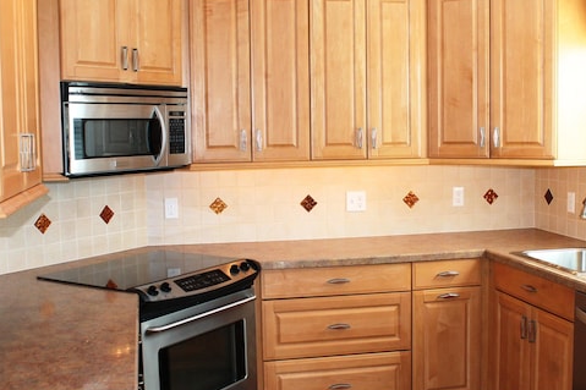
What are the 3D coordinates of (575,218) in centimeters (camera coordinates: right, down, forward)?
(151, 12, 385)

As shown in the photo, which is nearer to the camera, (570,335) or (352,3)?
(570,335)

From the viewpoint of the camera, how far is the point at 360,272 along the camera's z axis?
3529mm

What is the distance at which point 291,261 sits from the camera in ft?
11.3

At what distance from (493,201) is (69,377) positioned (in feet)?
9.63

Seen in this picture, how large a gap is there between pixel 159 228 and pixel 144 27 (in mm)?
1124

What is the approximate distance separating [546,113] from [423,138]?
2.04 ft

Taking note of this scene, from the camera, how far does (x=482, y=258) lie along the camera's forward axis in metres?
3.62

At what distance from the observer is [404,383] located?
142 inches

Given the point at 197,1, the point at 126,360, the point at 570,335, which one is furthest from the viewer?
the point at 197,1

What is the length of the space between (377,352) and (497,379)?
24.0 inches

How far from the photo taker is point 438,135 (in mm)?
3738

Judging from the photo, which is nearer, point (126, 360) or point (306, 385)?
point (126, 360)

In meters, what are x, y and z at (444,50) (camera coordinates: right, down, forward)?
(0.78, -0.74, 3.69)

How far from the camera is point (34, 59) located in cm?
258

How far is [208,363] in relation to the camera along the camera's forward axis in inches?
123

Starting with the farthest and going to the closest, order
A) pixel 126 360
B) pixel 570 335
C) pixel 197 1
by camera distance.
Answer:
pixel 197 1
pixel 570 335
pixel 126 360

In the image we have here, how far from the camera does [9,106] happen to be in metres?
1.98

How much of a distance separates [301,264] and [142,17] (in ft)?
4.48

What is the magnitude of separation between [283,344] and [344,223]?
2.88 feet

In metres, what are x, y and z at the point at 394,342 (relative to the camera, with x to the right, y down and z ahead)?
(0.50, 0.73, 3.58)

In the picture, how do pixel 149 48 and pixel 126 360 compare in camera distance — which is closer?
pixel 126 360

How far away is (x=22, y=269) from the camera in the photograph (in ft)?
11.0
